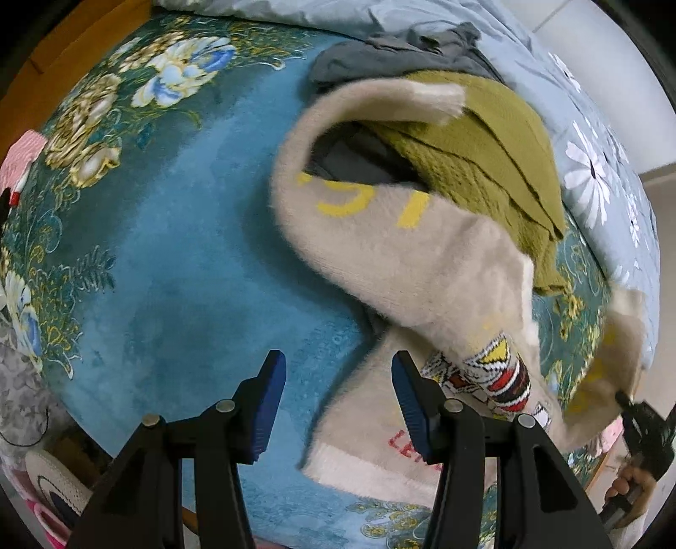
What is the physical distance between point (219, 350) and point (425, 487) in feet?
1.069

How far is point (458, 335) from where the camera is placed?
8.34 inches

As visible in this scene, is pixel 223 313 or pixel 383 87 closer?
pixel 383 87

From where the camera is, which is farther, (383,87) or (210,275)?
(210,275)

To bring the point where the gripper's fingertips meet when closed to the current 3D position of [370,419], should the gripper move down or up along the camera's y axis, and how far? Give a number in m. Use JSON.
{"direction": "down", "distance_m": 0.108}

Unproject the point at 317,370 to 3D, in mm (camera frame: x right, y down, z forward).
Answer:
(-20, 90, 272)

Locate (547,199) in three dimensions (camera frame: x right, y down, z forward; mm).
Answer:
(286, -120, 251)

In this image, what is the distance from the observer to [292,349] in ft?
0.894

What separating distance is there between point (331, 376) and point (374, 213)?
0.174 meters

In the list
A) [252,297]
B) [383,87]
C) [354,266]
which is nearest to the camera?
[383,87]

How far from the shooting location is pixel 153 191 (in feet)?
0.830

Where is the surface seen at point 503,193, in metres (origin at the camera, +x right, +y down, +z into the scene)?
(0.193, -0.109, 0.241)

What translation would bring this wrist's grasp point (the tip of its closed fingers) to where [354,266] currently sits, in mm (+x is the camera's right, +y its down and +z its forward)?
(14, -51, 69)

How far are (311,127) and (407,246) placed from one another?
0.123 meters

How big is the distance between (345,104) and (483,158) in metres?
0.167

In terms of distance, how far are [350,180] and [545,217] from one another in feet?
0.892

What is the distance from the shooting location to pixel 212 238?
10.68 inches

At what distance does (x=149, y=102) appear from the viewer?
24.0 cm

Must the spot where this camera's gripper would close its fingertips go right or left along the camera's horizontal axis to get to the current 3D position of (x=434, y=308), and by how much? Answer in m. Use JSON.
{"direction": "right", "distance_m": 0.083}

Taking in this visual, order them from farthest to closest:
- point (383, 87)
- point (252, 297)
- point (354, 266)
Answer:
point (252, 297)
point (354, 266)
point (383, 87)

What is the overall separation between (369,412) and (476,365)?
0.122 metres

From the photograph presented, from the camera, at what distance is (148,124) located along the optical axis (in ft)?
0.794

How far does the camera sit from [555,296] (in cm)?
31.2

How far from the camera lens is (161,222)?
0.852 feet

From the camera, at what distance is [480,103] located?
206mm

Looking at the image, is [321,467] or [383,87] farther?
[321,467]

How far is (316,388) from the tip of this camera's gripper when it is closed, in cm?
16.0
